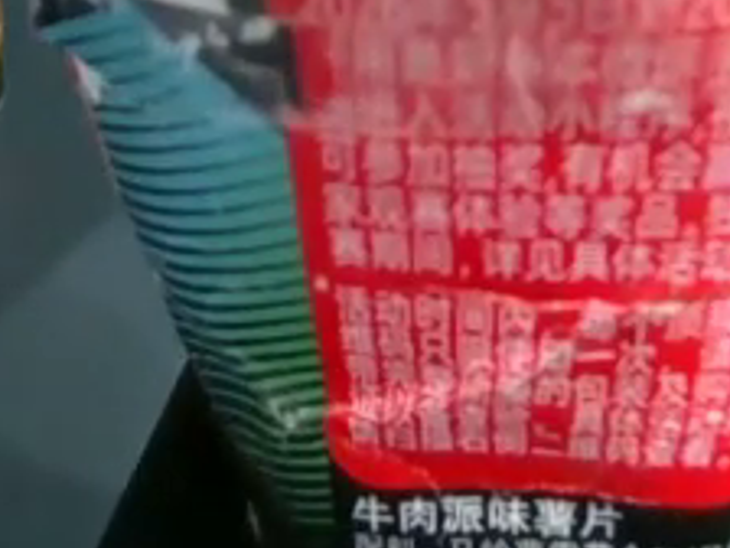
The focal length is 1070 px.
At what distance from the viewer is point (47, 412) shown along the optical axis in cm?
28.3

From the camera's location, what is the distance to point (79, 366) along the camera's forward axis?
0.29 m

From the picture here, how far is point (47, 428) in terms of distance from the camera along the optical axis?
28.0 centimetres

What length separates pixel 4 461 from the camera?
27.2 centimetres

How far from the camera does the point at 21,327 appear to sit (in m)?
0.30

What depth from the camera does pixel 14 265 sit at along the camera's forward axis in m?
0.31

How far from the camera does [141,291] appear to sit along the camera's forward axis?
1.036 feet
